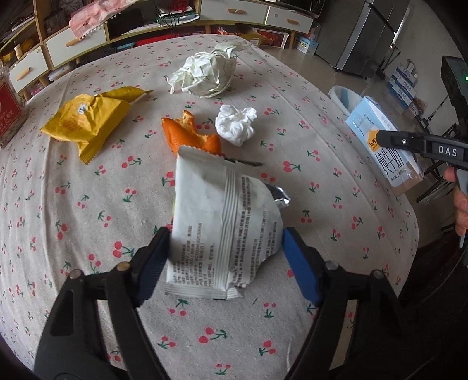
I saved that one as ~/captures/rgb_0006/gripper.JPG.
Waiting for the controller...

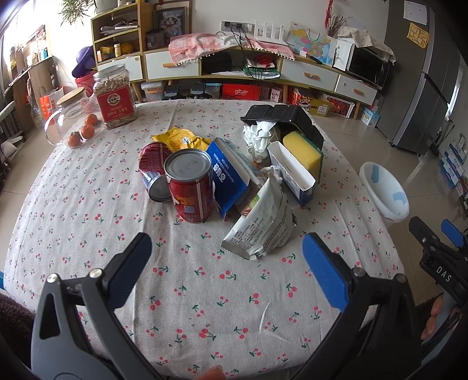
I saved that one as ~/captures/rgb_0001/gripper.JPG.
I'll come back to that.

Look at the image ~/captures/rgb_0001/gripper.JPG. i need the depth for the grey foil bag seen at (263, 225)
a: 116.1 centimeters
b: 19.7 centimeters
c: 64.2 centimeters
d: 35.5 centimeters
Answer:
b
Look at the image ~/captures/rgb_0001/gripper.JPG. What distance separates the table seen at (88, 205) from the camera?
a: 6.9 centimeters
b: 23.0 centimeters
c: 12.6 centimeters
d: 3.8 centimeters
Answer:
b
